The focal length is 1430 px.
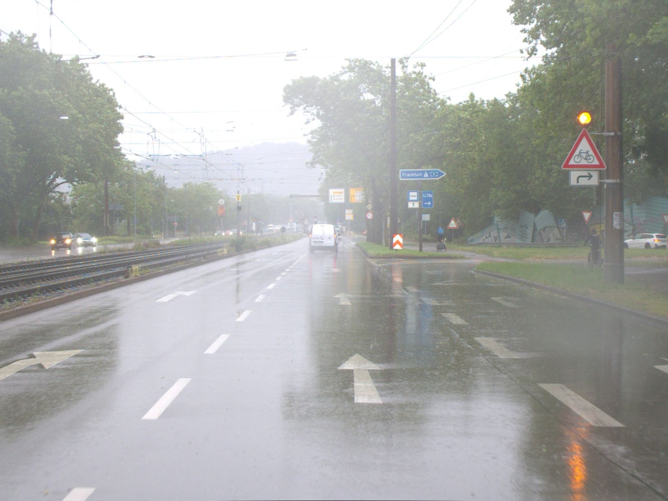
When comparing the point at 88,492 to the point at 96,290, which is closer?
the point at 88,492

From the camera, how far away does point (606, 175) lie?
36.3 meters

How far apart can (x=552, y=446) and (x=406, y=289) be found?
124ft

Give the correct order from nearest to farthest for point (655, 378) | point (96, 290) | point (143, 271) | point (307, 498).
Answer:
1. point (307, 498)
2. point (96, 290)
3. point (655, 378)
4. point (143, 271)

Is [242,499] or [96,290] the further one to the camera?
[96,290]

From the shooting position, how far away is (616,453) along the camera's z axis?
3611cm

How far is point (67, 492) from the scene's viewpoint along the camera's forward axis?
27.8ft

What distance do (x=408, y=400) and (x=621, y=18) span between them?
47.6m

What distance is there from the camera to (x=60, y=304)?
25.8 metres

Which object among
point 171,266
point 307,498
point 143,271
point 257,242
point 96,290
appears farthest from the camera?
point 257,242

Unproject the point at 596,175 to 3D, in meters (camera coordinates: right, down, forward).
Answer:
(6.69, -1.89, 36.39)

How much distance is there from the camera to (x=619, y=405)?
36281mm

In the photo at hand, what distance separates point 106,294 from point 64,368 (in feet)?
49.0

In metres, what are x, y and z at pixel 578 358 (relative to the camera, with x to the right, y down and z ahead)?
(6.26, 2.74, 36.59)

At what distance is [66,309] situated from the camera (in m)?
25.4

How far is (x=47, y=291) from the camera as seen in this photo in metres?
29.7

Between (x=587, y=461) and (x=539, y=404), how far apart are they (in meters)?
1.86

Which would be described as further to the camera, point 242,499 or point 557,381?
point 557,381

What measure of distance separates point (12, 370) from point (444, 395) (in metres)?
62.9

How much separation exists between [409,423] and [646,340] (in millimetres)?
41905

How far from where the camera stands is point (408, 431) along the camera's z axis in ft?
253

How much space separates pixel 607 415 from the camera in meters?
36.3

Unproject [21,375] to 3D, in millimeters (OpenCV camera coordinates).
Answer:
(-3211, 1282, 14722)
